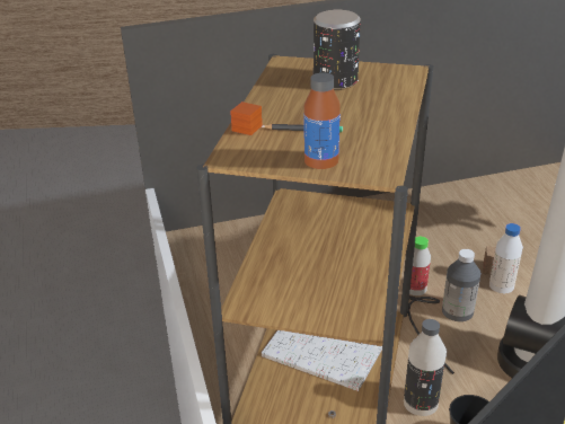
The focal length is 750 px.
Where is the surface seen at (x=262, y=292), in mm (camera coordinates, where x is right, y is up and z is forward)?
(-34, -136, 1255)

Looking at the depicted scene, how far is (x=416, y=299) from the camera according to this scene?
5.452ft

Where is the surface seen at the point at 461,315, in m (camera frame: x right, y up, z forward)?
(0.379, -0.219, 1.596)

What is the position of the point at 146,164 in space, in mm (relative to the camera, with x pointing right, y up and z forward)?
(-325, 114, 1782)

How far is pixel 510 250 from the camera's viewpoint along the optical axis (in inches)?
63.67

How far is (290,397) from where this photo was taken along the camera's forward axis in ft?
4.692

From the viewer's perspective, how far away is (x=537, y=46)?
75.08 inches

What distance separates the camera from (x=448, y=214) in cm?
193.8

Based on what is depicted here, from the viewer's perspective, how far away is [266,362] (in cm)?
150.8

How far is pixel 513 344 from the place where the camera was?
1443 millimetres

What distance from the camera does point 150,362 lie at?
260.4 centimetres

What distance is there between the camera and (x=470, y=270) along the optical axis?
1.546 metres
